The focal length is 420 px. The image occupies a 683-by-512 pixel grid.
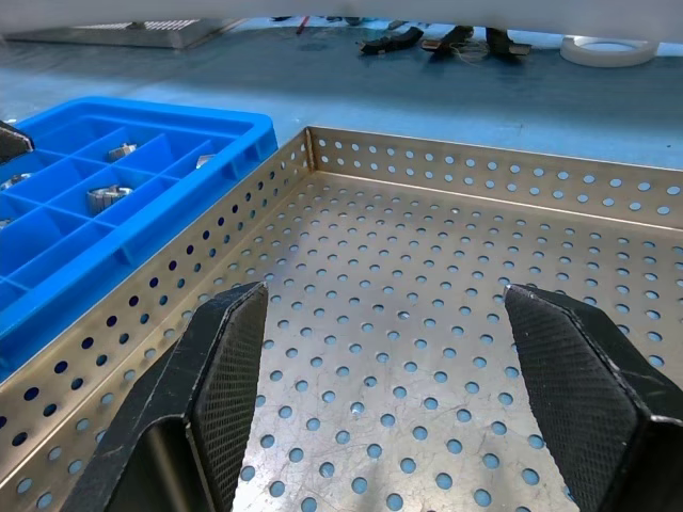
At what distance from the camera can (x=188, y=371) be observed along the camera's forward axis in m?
0.065

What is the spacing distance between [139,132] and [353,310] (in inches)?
10.66

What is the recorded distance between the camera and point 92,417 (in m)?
0.200

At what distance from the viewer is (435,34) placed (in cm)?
60.5

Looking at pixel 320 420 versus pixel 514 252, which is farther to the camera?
pixel 514 252

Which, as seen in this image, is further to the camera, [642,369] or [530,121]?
[530,121]

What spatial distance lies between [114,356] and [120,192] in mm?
139

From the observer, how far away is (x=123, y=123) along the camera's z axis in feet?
1.240

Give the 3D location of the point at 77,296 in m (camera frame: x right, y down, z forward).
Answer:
(-0.124, 0.018, 0.200)

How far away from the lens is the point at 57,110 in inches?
14.93

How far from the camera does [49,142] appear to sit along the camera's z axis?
371 mm

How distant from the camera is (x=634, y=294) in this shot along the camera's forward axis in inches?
8.49

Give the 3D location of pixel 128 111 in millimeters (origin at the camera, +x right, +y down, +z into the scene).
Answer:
(-186, -132, 373)

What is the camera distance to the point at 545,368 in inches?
3.31

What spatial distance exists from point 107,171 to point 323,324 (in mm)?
214

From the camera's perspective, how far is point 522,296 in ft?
0.309

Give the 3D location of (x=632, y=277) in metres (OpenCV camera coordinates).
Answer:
(0.161, 0.010, 0.224)

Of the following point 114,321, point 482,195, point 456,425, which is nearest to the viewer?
point 456,425

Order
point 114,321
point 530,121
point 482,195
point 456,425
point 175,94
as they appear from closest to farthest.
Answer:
point 456,425
point 114,321
point 482,195
point 530,121
point 175,94

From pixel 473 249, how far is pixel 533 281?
0.040m

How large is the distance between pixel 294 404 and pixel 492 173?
0.200 meters

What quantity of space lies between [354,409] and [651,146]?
0.995 feet

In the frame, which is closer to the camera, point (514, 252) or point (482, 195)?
point (514, 252)
